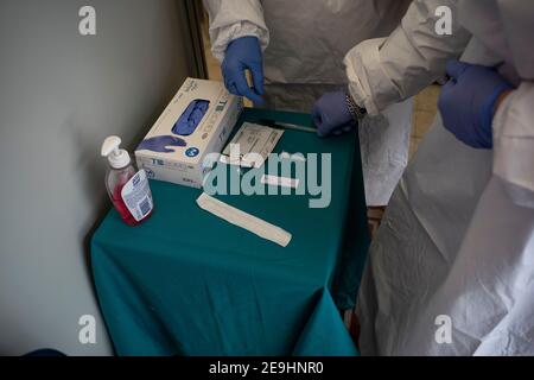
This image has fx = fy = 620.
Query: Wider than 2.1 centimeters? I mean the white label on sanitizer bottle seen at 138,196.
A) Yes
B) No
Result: A)
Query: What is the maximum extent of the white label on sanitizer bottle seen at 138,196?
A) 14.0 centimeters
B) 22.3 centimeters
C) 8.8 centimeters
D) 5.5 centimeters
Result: C)
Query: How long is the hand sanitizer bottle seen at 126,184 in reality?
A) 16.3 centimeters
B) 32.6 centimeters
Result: A)
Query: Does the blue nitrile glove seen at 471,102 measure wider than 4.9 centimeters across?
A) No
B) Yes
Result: B)
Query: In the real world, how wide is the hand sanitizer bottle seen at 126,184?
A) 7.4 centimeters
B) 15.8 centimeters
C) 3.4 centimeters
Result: A)
